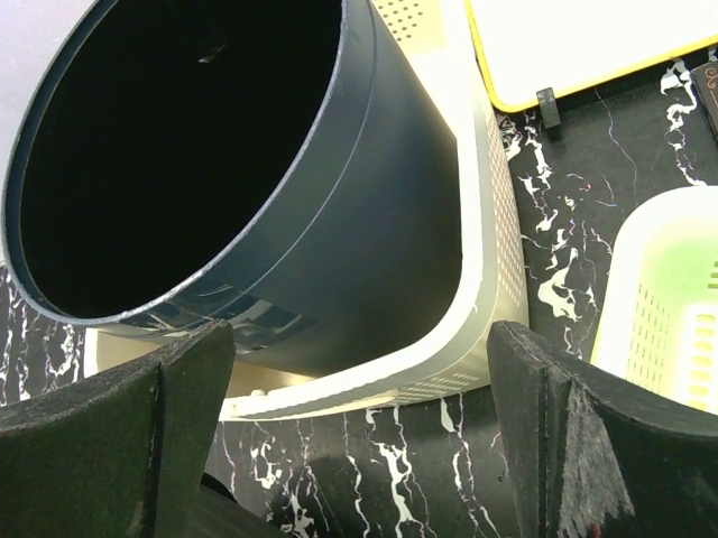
Can you tell me whether the spot at (175,317) or the spot at (684,260) is closer to the camera? Format: JSON
Answer:
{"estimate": "spot at (175,317)"}
How far back from the lens is the spot at (477,269), in cm? Roughly is fine. Format: JSON
Answer:
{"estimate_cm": 20}
What's the depth to the spot at (563,306), in cm? Roughly is fine. Format: JSON
Answer:
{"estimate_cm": 37}
Estimate how far from the lens the spot at (526,492) is. In cm, please. Roughly is fine. Format: JSON
Answer:
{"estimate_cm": 11}
Tell me the distance from the camera to the spot at (542,280). In cm, please. Roughly is fine. Format: JSON
Answer:
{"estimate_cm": 38}
Could you estimate how far the spot at (11,76) is from the camera, in cm? Roughly is fine. Format: JSON
Answer:
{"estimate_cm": 53}
